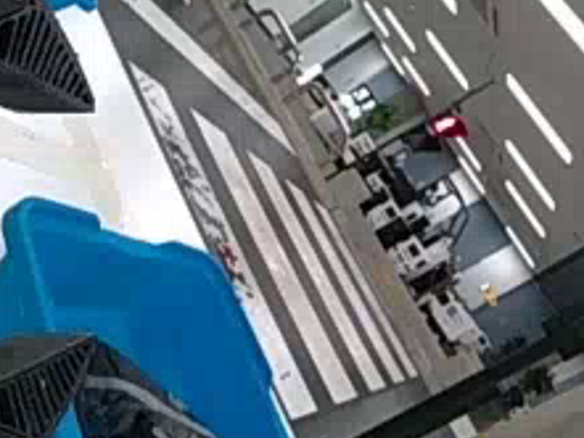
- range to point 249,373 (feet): 1.5
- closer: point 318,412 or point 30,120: point 30,120
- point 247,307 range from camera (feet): 9.6
